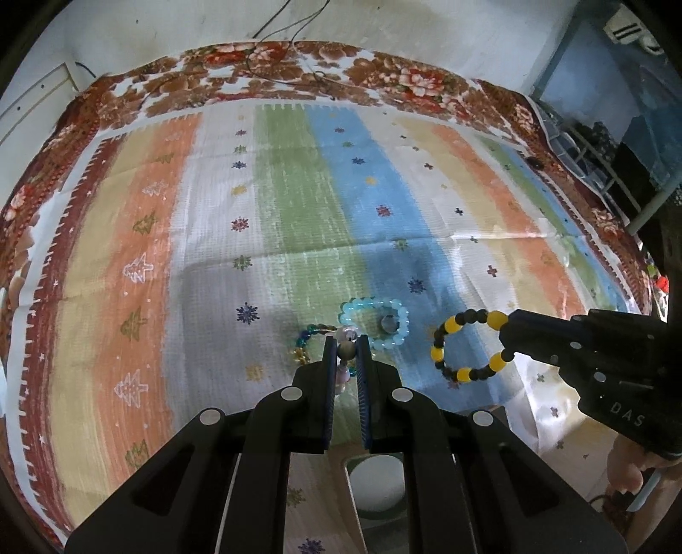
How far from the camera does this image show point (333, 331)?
10.03 inches

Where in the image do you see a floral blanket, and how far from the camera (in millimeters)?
(264, 72), 553 millimeters

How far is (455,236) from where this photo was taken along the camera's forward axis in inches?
14.26

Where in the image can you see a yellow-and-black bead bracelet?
[438, 343]

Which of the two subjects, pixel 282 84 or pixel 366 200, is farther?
pixel 282 84

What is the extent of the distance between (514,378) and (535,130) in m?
1.182

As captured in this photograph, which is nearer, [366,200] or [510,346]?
[510,346]

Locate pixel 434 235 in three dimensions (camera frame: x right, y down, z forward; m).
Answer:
(0.125, -0.065, 0.351)

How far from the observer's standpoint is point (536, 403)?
24.5 centimetres

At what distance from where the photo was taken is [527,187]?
55.4 centimetres

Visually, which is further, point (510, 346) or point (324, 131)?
point (324, 131)

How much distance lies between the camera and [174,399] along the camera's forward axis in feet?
0.589

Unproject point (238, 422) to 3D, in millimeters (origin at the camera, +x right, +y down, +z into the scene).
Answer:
(-33, 43, 67)

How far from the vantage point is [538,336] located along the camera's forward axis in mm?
112

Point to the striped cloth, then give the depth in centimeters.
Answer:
(276, 204), 32.0 centimeters

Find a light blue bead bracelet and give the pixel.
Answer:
[399, 314]

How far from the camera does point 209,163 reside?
0.338 meters

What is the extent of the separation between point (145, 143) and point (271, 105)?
0.281 metres

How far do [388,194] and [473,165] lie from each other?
30.7 centimetres

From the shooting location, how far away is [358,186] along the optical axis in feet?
1.212

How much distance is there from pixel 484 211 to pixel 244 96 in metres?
0.587
